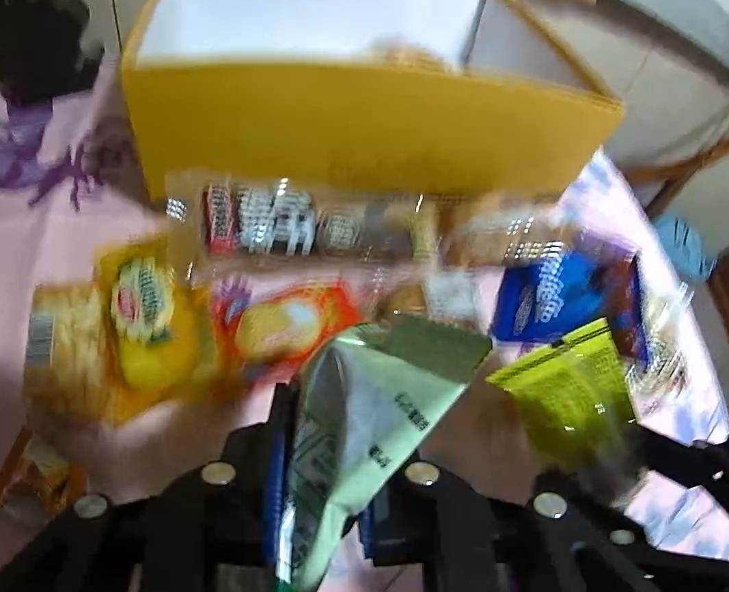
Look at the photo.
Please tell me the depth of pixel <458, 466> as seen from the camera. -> Estimated at 8.6 inches.
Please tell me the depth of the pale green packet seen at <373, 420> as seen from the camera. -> Estimated at 3.2 inches.
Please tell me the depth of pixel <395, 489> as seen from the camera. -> Estimated at 3.0 inches.
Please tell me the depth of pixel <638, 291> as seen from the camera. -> Estimated at 10.2 inches.
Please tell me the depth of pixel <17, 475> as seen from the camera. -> Estimated at 5.6 inches.
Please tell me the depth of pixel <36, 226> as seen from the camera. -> Estimated at 9.1 inches.
